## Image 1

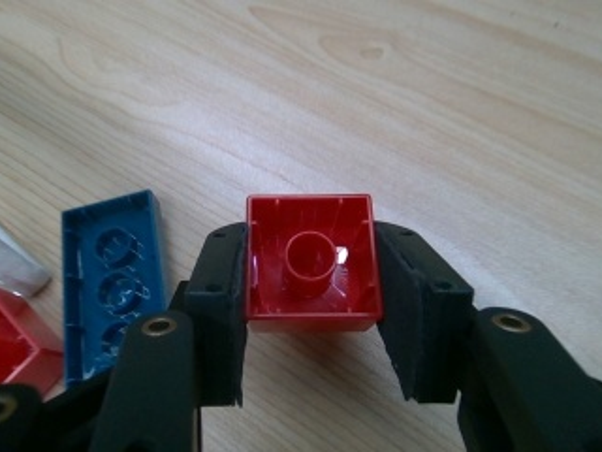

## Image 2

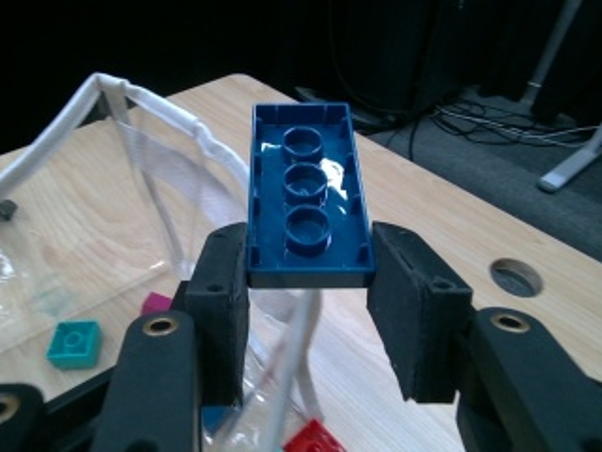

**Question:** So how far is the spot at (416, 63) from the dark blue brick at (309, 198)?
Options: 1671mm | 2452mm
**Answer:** 1671mm

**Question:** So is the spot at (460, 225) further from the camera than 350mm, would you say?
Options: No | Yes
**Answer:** Yes

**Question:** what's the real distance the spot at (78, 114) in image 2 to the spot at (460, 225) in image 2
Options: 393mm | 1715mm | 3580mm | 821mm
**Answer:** 393mm

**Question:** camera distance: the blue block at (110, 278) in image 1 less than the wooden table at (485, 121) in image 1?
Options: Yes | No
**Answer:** Yes

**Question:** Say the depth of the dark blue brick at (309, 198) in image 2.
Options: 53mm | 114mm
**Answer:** 114mm

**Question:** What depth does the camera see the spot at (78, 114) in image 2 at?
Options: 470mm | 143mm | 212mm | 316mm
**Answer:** 212mm

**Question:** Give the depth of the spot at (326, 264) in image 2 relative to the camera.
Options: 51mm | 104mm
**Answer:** 104mm

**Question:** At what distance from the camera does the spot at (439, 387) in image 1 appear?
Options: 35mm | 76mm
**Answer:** 76mm

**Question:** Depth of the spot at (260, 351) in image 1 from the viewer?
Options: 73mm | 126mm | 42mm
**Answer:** 126mm

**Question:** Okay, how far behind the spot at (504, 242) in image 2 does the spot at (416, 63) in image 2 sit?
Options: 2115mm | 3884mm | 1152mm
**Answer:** 1152mm

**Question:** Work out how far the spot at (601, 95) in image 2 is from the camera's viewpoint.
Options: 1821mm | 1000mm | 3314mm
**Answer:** 1821mm

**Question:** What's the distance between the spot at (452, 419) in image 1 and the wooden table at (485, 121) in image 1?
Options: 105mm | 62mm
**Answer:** 105mm

